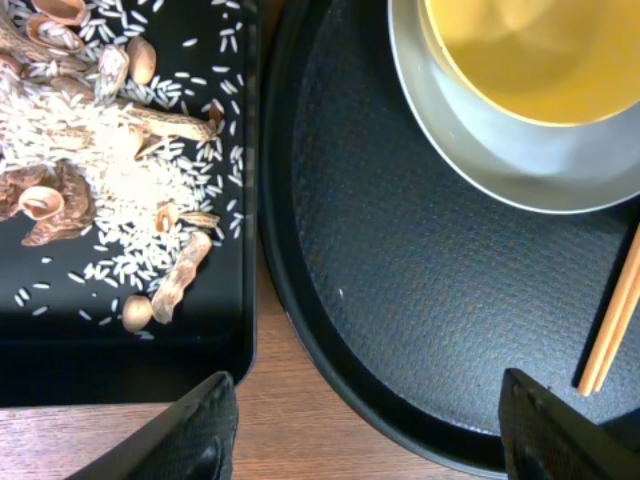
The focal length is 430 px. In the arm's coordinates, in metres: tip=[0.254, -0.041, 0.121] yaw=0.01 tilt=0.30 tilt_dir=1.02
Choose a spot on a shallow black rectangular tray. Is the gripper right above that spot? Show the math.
Shallow black rectangular tray: at (24, 360)
Going straight down, the gripper lands at: (327, 256)
Error right in the picture ~ -0.142 m
Error up in the picture ~ -0.044 m
Picture right, in the arm's axes = (cos(yaw), sin(yaw)) = (cos(0.01), sin(0.01)) = (1.000, 0.010)
Picture up, in the arm's axes = (-sin(yaw), cos(yaw)) = (-0.010, 1.000)
Move = error right * picture right + error up * picture up = -0.142 * (1.000, 0.010) + (-0.044) * (-0.010, 1.000) = (-0.142, -0.045) m
New position = tip + move = (0.254, -0.041) + (-0.142, -0.045) = (0.112, -0.086) m
Distance to move = sqrt((-0.142)**2 + (-0.045)**2) = 0.149 m
Lined up (within 0.02 m)? 0.149 >= 0.02, so no
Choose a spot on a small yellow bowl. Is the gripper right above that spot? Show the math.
Small yellow bowl: at (564, 54)
Going straight down, the gripper lands at: (327, 256)
Error right in the picture ~ 0.115 m
Error up in the picture ~ 0.101 m
Picture right, in the arm's axes = (cos(yaw), sin(yaw)) = (cos(0.01), sin(0.01)) = (1.000, 0.010)
Picture up, in the arm's axes = (-sin(yaw), cos(yaw)) = (-0.010, 1.000)
Move = error right * picture right + error up * picture up = 0.115 * (1.000, 0.010) + 0.101 * (-0.010, 1.000) = (0.114, 0.102) m
New position = tip + move = (0.254, -0.041) + (0.114, 0.102) = (0.368, 0.061) m
Distance to move = sqrt(0.114**2 + 0.102**2) = 0.153 m
Lined up (within 0.02 m)? 0.153 >= 0.02, so no
